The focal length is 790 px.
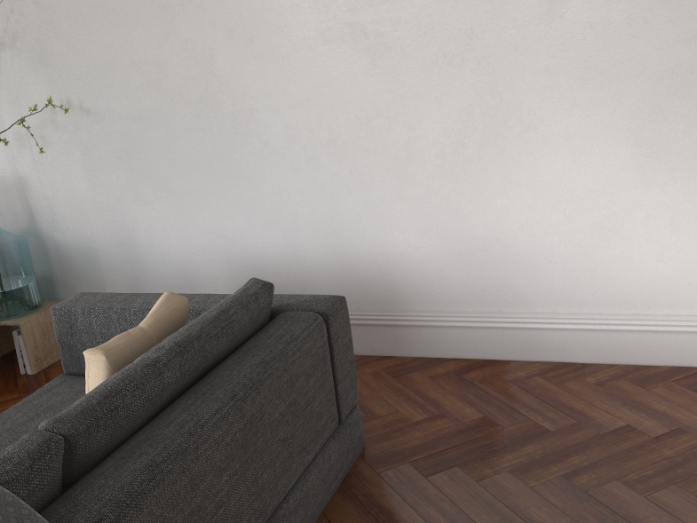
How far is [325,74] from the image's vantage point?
3691mm

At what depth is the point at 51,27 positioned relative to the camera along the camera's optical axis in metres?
4.14

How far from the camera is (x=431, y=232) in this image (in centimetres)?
373

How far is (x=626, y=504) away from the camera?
254 cm

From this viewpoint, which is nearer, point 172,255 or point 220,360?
point 220,360

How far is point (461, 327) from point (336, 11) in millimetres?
1573

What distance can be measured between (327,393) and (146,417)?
822 mm

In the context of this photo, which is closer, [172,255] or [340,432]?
[340,432]

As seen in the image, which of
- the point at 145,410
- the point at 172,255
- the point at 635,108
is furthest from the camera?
the point at 172,255

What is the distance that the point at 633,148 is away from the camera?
331 centimetres

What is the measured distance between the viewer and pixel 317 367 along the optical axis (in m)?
2.71

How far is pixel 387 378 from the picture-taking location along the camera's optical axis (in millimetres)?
3716

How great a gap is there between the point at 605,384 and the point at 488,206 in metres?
0.95

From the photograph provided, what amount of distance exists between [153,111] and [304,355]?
201cm

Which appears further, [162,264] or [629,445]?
[162,264]

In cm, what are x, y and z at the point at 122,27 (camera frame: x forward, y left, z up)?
(399, 112, 116)

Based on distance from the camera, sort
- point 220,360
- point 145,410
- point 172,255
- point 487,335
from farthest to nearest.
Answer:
point 172,255
point 487,335
point 220,360
point 145,410

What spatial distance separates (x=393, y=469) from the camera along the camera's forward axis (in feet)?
9.62

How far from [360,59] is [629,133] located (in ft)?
4.03

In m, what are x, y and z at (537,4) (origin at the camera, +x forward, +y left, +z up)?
(3.28, -0.78, 1.06)

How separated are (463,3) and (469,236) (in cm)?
103

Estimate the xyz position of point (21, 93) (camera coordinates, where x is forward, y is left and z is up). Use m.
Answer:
(4.33, 1.75, 0.90)

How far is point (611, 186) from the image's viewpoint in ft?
11.1
